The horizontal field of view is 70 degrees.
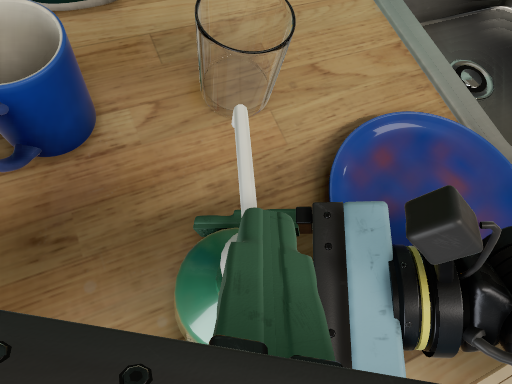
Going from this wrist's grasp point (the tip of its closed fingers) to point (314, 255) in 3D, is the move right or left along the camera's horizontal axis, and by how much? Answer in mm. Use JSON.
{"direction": "right", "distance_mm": 33}

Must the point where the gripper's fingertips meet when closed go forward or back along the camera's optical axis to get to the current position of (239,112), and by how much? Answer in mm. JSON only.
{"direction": "forward", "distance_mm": 47}

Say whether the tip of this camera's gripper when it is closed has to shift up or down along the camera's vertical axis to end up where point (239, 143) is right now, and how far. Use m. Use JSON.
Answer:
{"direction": "up", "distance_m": 0.041}

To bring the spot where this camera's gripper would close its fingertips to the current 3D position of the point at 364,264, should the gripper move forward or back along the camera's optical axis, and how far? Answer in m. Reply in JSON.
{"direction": "forward", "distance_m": 0.067}

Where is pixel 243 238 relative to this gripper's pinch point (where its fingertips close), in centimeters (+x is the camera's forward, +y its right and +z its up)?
(-2.6, -0.8, 0.0)

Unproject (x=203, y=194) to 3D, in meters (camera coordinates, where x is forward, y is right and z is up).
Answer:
(0.321, -0.046, -0.002)

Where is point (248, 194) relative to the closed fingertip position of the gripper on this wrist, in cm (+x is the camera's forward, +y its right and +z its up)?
(2.8, -0.7, 1.5)

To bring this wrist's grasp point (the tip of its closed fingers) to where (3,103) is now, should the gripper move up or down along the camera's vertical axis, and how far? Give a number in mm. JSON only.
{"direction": "up", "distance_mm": 74}

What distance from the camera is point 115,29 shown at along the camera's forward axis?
379 millimetres

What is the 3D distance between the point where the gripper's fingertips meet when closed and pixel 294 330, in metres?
0.067

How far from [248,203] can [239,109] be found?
0.181 ft

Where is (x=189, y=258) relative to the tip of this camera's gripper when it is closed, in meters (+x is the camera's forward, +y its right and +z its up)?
(0.078, -0.045, -0.025)

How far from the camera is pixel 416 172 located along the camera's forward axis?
35.5 cm

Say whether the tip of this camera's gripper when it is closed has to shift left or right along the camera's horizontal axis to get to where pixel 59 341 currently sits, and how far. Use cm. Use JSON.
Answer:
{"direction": "left", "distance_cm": 3.4}

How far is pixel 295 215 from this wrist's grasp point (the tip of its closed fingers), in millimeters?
104

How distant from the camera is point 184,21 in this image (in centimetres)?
39.7

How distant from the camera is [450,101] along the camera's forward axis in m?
0.401

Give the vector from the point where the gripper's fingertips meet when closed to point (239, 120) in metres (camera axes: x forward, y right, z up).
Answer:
(0.045, -0.012, 0.054)
